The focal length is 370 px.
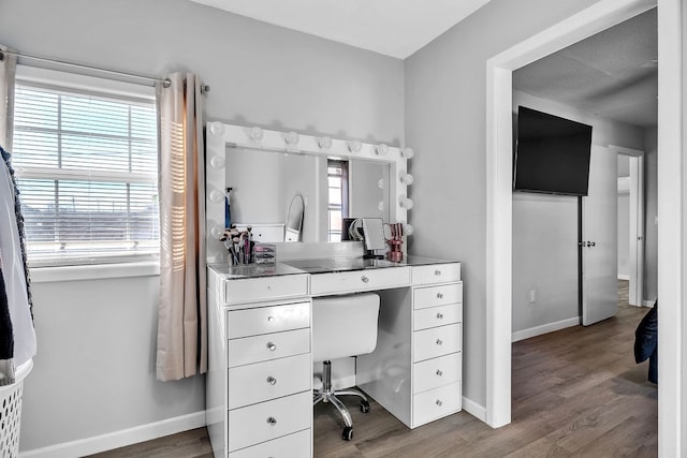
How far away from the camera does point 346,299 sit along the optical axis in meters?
2.05

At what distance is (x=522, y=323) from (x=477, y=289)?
172 cm

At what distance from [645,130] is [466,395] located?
4746 millimetres

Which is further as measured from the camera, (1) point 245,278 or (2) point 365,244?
(2) point 365,244

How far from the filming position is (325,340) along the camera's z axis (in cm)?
204

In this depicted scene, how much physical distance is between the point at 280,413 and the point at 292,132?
5.37 feet

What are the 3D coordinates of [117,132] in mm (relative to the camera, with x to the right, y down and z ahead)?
(-1251, -535, 2021)

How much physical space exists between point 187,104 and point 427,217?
175 centimetres

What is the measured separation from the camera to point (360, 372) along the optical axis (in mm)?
2666

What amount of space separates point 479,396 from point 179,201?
2142 millimetres

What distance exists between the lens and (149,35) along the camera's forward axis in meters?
2.05

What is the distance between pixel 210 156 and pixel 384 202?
4.21 ft

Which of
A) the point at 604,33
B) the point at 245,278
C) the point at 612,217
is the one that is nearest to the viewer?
the point at 245,278

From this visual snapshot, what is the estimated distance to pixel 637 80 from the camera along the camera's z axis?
3328 mm

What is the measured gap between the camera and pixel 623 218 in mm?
7219

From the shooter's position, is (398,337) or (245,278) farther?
(398,337)

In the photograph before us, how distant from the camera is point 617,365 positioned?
302cm

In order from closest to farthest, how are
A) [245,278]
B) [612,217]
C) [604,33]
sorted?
[245,278]
[604,33]
[612,217]

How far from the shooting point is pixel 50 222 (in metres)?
1.87

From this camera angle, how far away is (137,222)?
208 centimetres

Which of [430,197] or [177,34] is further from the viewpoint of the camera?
[430,197]

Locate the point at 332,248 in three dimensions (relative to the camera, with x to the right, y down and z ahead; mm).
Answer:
(-79, 136, 2572)

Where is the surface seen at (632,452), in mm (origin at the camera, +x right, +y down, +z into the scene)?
(1503, 1160, 1897)
